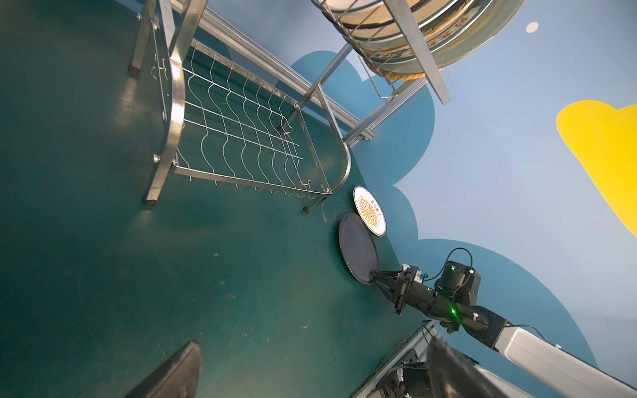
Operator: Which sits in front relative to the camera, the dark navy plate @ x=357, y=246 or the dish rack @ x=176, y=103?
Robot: the dish rack
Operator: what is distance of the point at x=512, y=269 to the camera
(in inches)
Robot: about 25.6in
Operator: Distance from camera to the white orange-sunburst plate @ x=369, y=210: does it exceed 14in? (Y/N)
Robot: Y
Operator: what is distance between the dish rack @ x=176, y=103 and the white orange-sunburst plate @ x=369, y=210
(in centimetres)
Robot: about 61.1cm
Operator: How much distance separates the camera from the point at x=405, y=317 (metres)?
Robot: about 0.631m
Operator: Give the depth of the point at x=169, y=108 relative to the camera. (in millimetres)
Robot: about 211mm
